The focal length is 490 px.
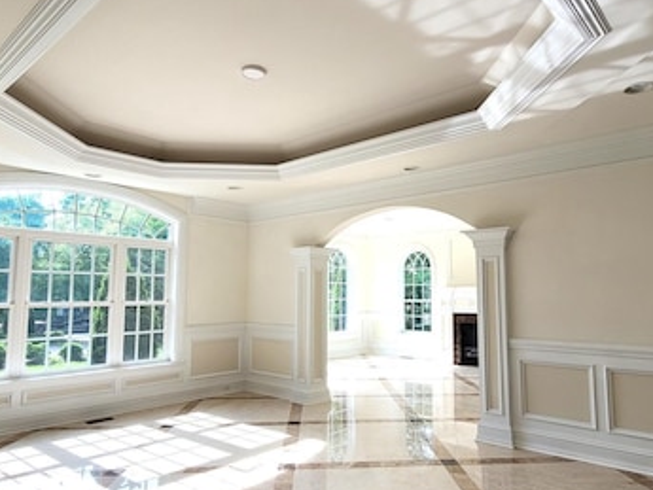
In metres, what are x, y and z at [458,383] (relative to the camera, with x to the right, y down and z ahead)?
(1.92, 1.98, 6.94)

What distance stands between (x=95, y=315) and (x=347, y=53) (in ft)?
13.8

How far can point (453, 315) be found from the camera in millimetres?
8908

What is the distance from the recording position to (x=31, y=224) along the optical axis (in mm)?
5105

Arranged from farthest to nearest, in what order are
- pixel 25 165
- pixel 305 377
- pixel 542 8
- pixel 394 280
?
pixel 394 280
pixel 305 377
pixel 25 165
pixel 542 8

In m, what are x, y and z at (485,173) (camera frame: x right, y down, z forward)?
(1.46, -0.66, 4.38)

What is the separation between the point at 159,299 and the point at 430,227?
17.2 feet

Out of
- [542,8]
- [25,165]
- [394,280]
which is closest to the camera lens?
[542,8]

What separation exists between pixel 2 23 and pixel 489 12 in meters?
2.28

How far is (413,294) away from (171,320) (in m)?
5.12

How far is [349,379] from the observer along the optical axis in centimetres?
732

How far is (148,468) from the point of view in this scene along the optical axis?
3767 millimetres

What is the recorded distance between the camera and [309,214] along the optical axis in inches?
233

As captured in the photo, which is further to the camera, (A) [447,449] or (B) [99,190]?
(B) [99,190]

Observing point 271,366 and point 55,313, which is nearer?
point 55,313

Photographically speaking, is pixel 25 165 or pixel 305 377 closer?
pixel 25 165

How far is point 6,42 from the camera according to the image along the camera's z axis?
2428 millimetres

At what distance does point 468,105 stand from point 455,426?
10.1 feet

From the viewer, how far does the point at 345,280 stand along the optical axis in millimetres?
10056

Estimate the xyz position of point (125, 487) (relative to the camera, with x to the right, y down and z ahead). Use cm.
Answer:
(-136, 165, 341)

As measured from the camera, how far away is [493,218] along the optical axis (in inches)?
171

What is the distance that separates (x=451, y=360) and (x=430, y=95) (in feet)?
21.1

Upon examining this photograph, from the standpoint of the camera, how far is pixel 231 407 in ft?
18.5
